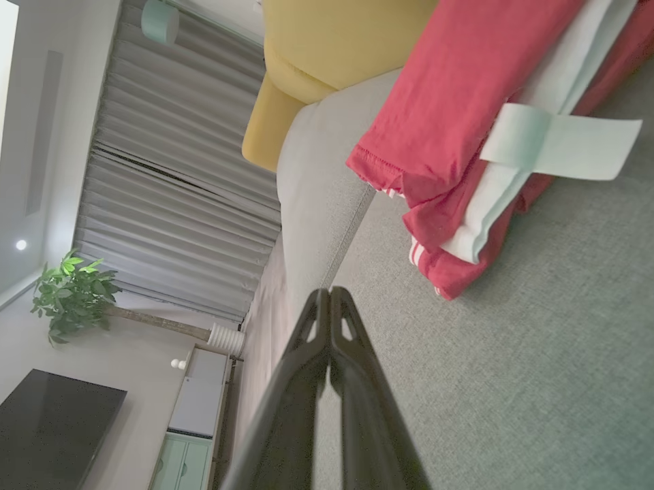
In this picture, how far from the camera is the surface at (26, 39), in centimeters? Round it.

About 245 centimeters

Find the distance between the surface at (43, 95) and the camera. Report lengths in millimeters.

About 2831 millimeters

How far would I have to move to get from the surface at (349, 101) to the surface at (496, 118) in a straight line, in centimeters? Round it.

About 76 centimeters

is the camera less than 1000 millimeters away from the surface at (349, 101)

Yep

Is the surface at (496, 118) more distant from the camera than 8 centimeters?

Yep

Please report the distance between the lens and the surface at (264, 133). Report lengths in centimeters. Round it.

About 270 centimeters

